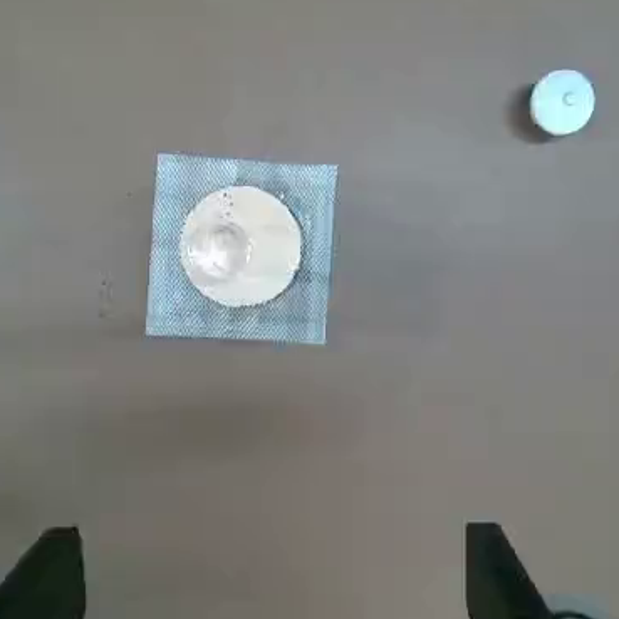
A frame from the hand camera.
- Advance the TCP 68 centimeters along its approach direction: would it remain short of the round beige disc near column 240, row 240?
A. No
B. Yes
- A
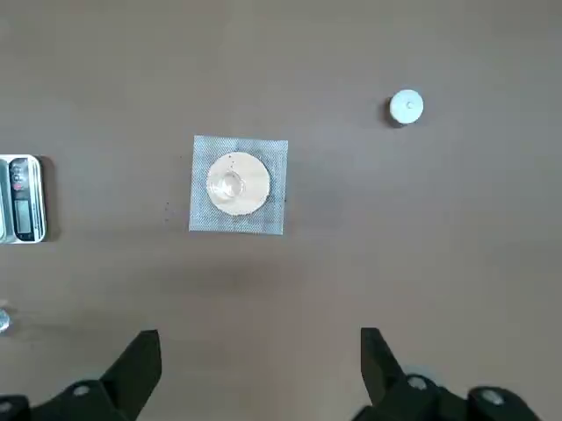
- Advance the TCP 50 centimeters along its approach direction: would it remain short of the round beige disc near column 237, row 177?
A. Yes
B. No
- B
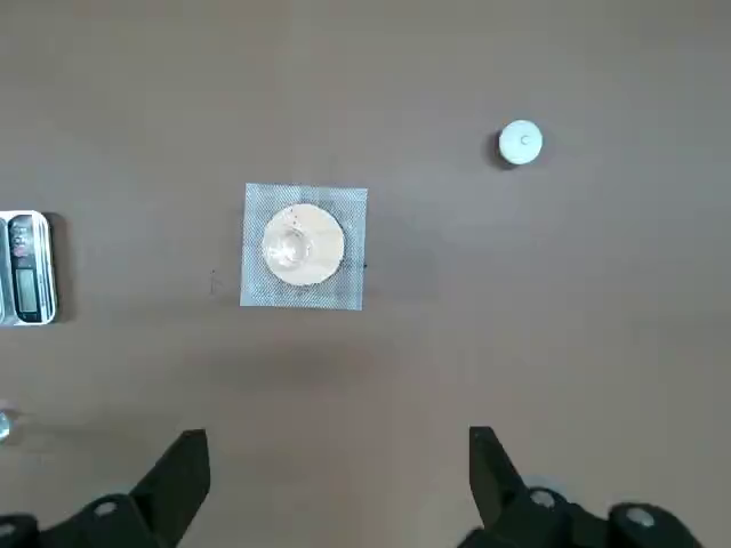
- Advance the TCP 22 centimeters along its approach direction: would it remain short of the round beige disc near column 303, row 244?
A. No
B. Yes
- B
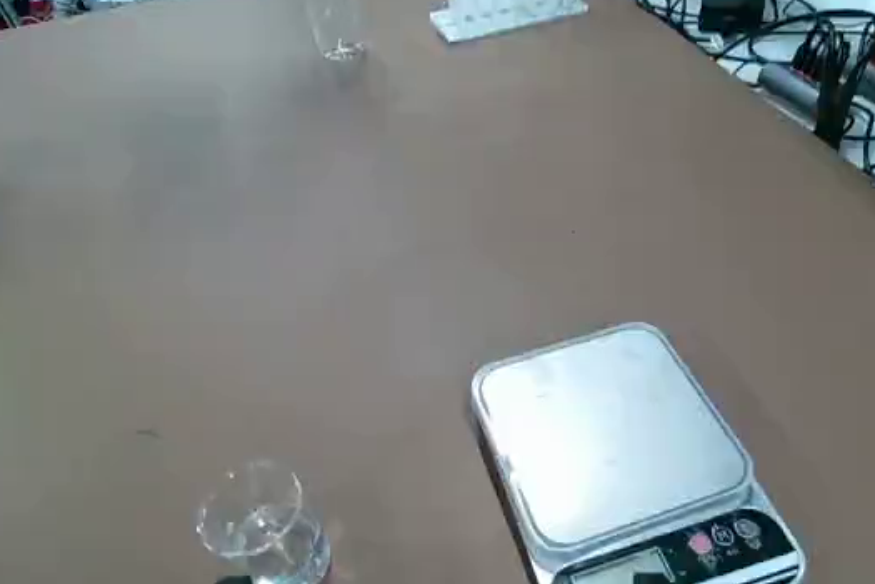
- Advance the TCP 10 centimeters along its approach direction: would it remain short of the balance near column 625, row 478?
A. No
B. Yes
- B
